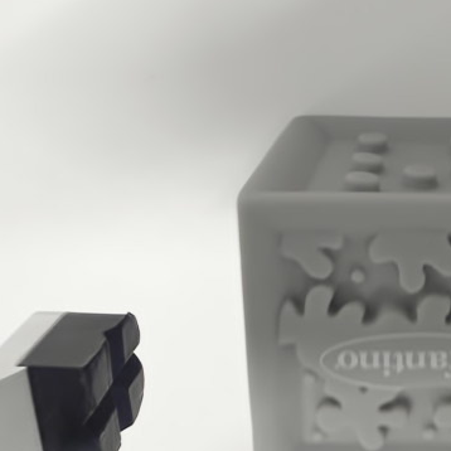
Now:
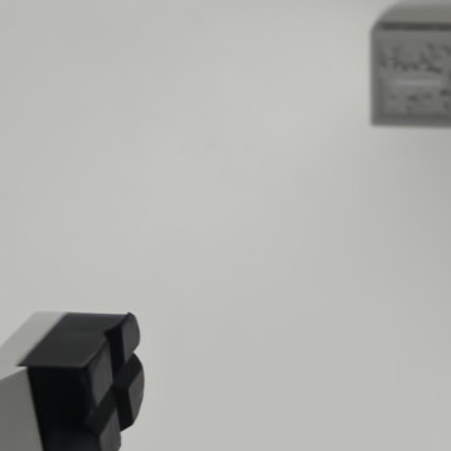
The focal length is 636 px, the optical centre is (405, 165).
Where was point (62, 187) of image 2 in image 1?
out of view
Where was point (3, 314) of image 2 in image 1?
out of view
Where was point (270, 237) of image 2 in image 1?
out of view
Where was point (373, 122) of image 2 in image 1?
out of view
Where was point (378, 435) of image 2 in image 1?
out of view
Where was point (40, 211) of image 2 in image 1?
out of view
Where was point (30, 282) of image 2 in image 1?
out of view
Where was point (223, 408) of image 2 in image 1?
out of view
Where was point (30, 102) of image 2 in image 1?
out of view
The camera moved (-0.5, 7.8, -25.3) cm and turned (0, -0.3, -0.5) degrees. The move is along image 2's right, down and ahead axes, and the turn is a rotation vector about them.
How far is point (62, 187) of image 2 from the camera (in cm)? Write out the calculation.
Same point in image 1: out of view, so can't triangulate
Estimated depth ≈ 43.5 cm
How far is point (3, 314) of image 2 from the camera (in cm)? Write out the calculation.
Same point in image 1: out of view, so can't triangulate
Estimated depth ≈ 46.5 cm
